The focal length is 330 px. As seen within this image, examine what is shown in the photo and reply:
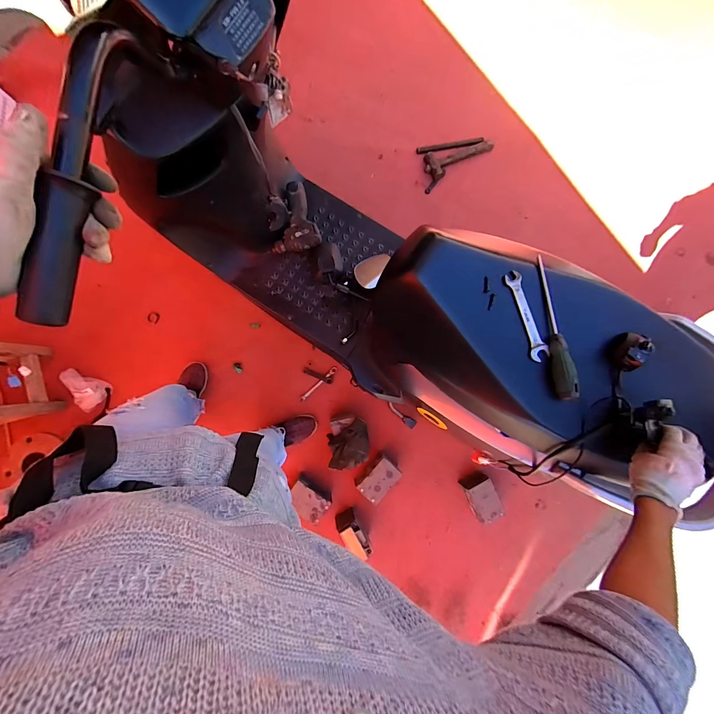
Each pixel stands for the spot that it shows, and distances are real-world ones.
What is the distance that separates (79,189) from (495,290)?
556mm

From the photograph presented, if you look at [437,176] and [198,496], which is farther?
[437,176]

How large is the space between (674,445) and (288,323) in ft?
2.762

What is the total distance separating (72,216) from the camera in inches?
10.02

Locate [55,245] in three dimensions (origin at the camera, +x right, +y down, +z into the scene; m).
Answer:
(-0.231, -0.085, 0.251)

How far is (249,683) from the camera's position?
15.0 cm

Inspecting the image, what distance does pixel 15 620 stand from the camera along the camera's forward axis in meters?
0.147

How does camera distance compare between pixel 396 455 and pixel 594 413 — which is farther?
pixel 396 455

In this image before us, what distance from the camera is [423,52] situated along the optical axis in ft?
5.113

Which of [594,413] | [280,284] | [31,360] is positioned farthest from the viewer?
[31,360]

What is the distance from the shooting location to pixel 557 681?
0.248 metres

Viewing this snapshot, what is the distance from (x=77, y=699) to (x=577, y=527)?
1661 mm

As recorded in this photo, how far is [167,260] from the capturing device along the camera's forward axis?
1235mm

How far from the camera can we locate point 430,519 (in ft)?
4.175

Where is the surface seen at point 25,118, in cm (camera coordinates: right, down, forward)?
(-21.9, -15.8, 21.7)

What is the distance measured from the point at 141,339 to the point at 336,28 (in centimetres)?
167.6

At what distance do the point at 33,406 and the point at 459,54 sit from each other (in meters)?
2.266

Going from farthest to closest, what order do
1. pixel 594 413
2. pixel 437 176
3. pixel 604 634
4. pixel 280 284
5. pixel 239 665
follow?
pixel 437 176, pixel 280 284, pixel 594 413, pixel 604 634, pixel 239 665

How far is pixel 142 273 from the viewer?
1.216 meters

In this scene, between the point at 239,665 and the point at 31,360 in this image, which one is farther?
the point at 31,360

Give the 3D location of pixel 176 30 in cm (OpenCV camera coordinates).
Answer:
(-17.7, -31.8, 32.0)

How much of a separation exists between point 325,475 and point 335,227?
0.888 meters

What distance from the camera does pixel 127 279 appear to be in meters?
1.206
